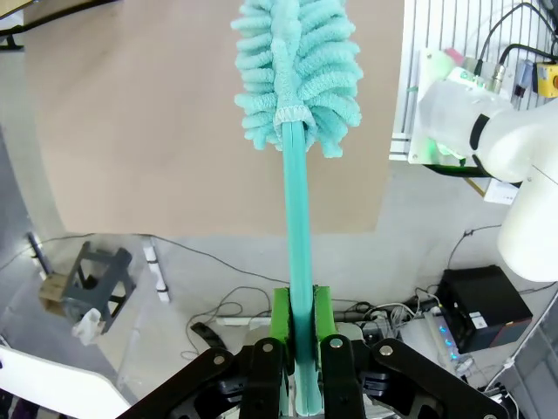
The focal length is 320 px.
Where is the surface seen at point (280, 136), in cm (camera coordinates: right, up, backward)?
(-0.1, 3.4, -13.6)

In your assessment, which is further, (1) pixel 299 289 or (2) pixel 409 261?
(2) pixel 409 261

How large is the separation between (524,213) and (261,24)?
340mm

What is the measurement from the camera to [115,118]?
424 mm

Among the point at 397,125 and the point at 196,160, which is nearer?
the point at 196,160

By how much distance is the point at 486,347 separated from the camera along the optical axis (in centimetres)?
151.2

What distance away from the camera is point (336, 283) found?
179.7 centimetres

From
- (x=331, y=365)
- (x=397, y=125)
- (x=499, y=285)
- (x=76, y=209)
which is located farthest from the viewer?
(x=499, y=285)

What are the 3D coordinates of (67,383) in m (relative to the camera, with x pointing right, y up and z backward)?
(-0.862, -0.677, -0.930)

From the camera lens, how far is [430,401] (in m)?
0.077

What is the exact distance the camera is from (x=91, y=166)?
46.2 cm

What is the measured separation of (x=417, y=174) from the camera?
1449 mm

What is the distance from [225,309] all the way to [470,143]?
178.5 cm

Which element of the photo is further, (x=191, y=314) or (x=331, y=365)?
(x=191, y=314)

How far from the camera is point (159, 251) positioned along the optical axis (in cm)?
168.6

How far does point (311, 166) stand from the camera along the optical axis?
1.575ft

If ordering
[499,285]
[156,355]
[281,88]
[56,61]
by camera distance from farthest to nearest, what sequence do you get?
[156,355], [499,285], [56,61], [281,88]

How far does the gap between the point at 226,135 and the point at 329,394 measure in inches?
16.42

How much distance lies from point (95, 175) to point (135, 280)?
60.58 inches

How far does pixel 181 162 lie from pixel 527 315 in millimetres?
2000

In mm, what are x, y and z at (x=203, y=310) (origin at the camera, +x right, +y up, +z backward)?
(-504, -612, -1931)

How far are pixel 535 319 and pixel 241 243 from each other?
9.884 ft

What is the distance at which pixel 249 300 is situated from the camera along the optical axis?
1.876 m
